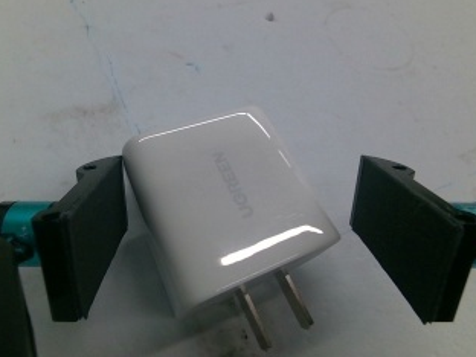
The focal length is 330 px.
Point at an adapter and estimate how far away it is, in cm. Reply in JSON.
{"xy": [238, 223], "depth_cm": 7.9}
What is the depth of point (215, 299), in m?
0.080
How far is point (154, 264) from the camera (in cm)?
10.2
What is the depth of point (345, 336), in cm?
9.9
